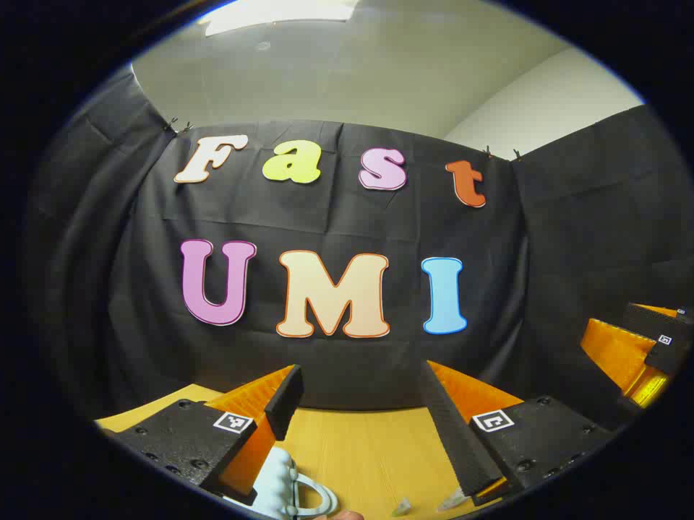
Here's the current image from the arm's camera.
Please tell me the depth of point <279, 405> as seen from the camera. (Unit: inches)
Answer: 3.6
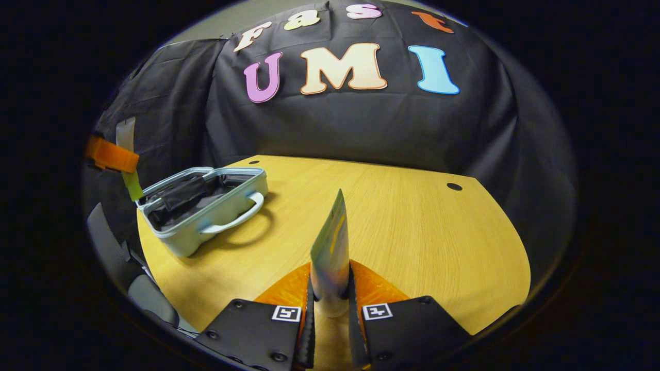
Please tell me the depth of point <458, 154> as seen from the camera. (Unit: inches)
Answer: 20.6
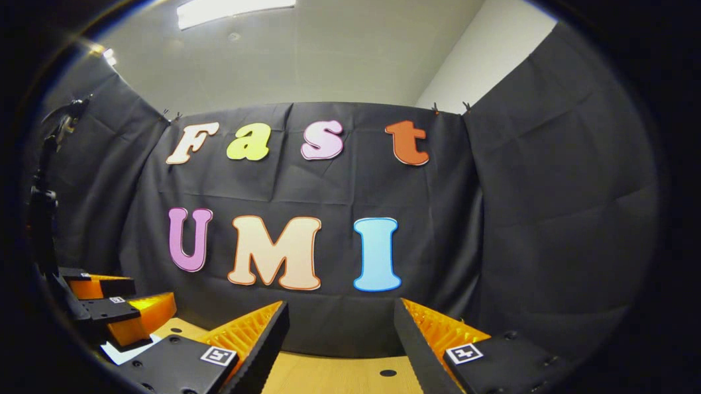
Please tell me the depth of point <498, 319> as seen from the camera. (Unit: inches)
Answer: 20.4
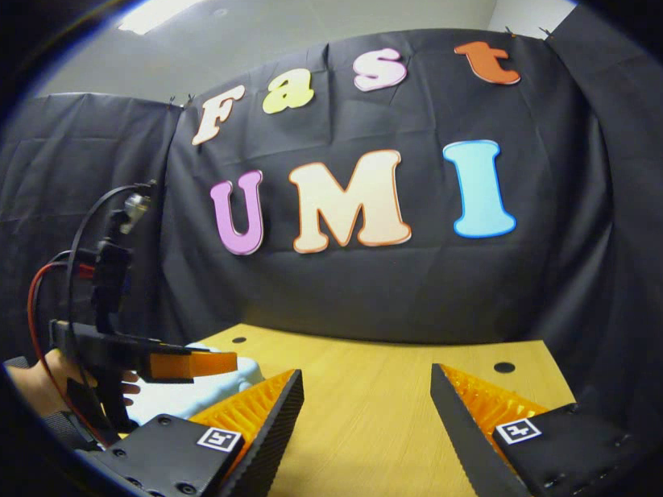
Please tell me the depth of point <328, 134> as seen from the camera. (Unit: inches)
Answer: 29.4
